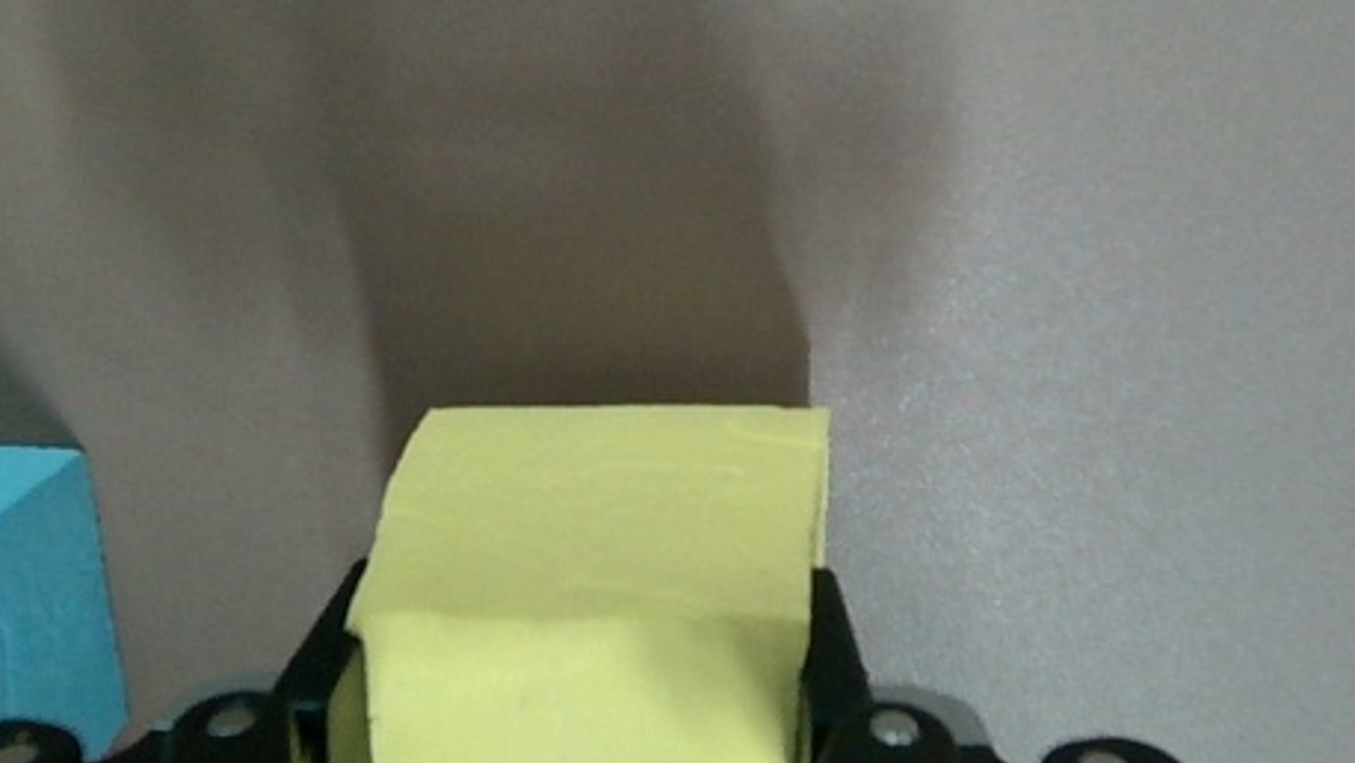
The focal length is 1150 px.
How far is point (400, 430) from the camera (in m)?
0.203
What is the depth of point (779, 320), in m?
0.191
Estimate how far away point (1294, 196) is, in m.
0.179
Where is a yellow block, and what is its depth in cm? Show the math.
Location: (581, 607)
Opposite edges: (369, 658), (797, 677)
Size in the image = sqrt((797 - 369)^2 + (677 - 658)^2) = 428 px
Real size: about 5.0 cm
Depth = focal length * real size / size in the image = 1150 * 5.0 / 428 = 13.4 cm
